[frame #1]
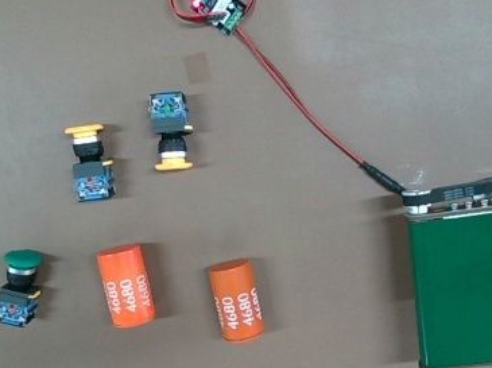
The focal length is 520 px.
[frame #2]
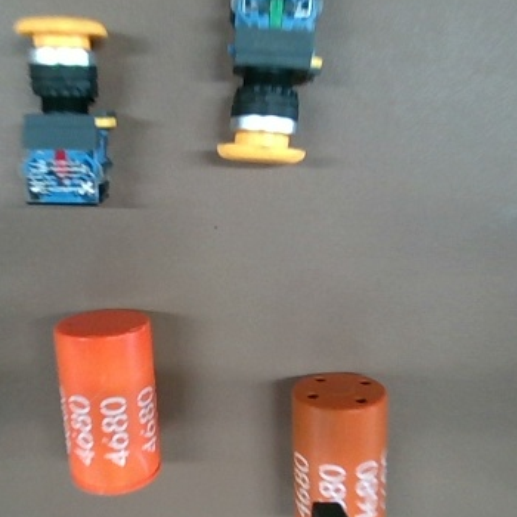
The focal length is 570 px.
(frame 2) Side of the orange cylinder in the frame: left.
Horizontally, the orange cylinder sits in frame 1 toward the left.
